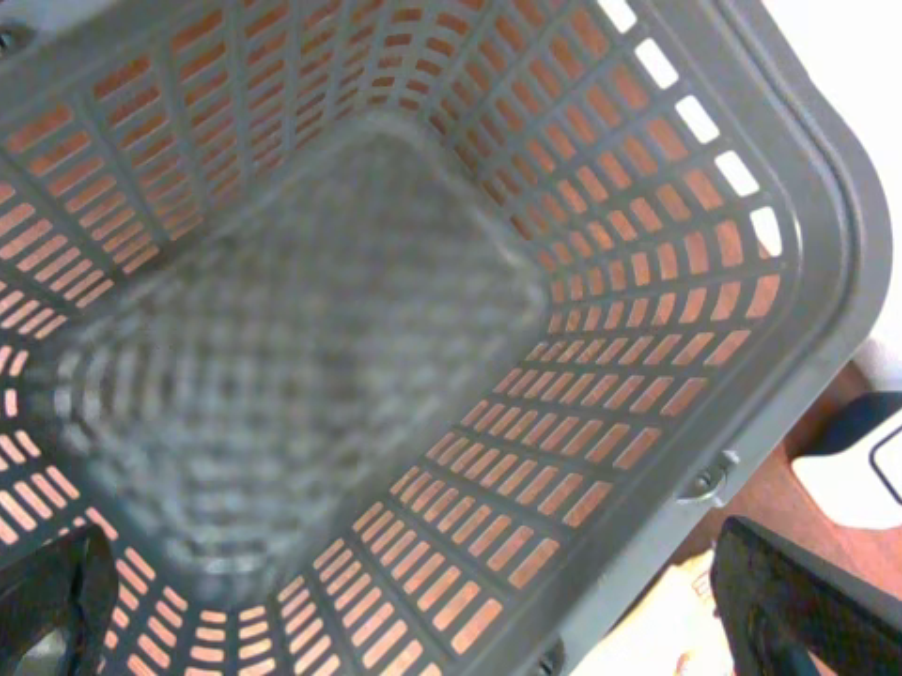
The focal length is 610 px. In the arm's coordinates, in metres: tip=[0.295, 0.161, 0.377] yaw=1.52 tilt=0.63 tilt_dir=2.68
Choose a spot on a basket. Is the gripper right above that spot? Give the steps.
Basket: at (356, 293)
Going straight down, the gripper lands at: (275, 439)
Gap right in the image ≈ 0.055 m
Gap up in the image ≈ 0.111 m
Image right, in the arm's axes = (cos(yaw), sin(yaw)) = (cos(1.52), sin(1.52)) = (0.051, 0.999)
Image up, in the arm's axes = (-sin(yaw), cos(yaw)) = (-0.999, 0.051)
Move = gap right × image right + gap up × image up = 0.055 × (0.051, 0.999) + 0.111 × (-0.999, 0.051) = (-0.108, 0.061) m
Target = tip + move = (0.295, 0.161) + (-0.108, 0.061) = (0.187, 0.222) m
Distance to move = √((-0.108)² + 0.061²) = 0.124 m
Lined up (within 0.02 m)? 0.124 ≥ 0.02, so no
